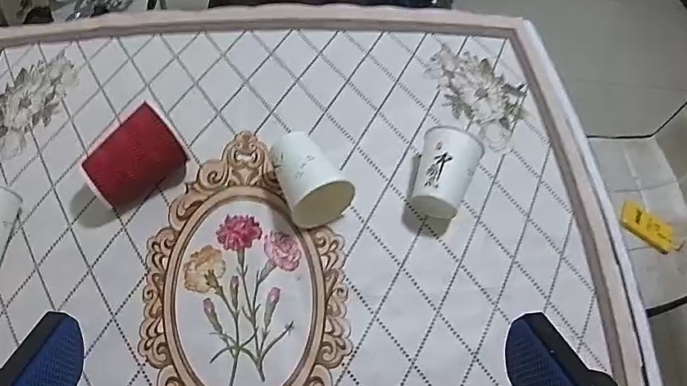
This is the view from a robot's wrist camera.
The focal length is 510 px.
Measuring how far the printed white cup @ (319,193) is from the red cup @ (141,152), with the tape's end hooked on the red cup @ (141,152), which way does the tape run across the photo: right or left? Answer in JSON. -> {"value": "right"}
In a mirror-image copy of this photo, is the red cup @ (141,152) to the right or left of the printed white cup @ (319,193)? Answer in JSON. -> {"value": "right"}
